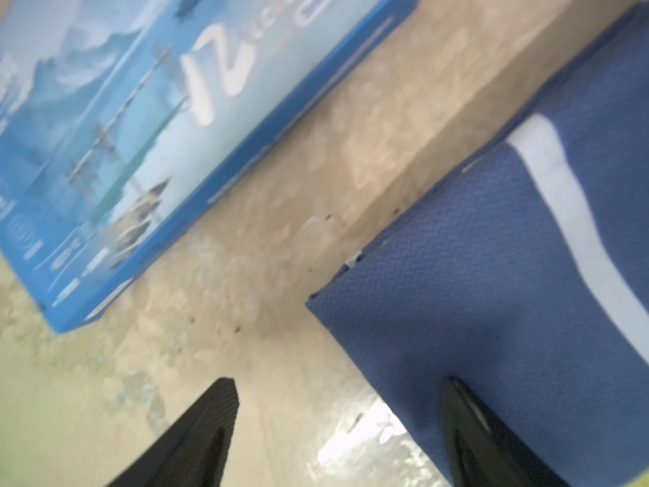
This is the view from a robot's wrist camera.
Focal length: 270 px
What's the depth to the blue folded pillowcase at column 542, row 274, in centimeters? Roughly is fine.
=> 8 centimeters
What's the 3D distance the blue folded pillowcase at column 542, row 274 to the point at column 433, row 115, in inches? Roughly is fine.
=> 2 inches
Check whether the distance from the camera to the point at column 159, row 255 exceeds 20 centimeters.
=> no
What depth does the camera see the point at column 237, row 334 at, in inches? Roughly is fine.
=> 5 inches
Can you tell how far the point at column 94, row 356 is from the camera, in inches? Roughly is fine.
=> 6 inches
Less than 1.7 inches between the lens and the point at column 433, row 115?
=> no
